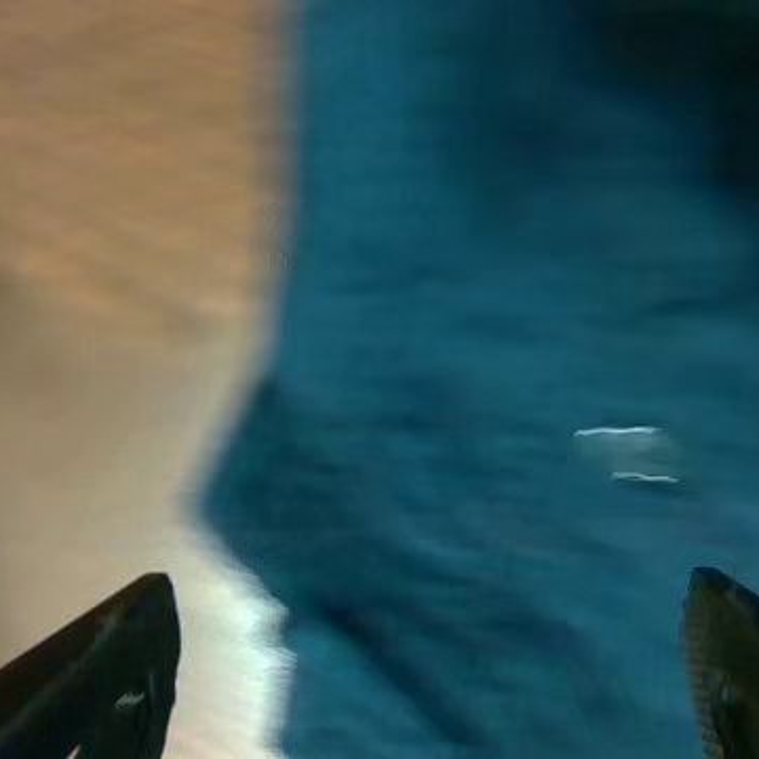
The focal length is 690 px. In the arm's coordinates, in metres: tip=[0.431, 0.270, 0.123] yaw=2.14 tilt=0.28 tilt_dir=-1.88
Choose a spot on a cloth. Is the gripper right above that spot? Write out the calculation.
Cloth: pixel (719, 224)
Spot straight below the gripper: (501, 398)
Gap right in the picture: about 0.061 m
Gap up in the picture: about 0.057 m
Picture right, in the arm's axes = (cos(yaw), sin(yaw)) = (cos(2.14), sin(2.14)) = (-0.539, 0.842)
Picture up, in the arm's axes = (-sin(yaw), cos(yaw)) = (-0.842, -0.539)
Move = gap right * picture right + gap up * picture up = 0.061 * (-0.539, 0.842) + 0.057 * (-0.842, -0.539) = (-0.081, 0.021) m
New position = tip + move = (0.431, 0.270) + (-0.081, 0.021) = (0.350, 0.291) m
Distance to move = sqrt((-0.081)^2 + 0.021^2) = 0.084 m
Lined up (within 0.02 m)? 0.084 >= 0.02, so no
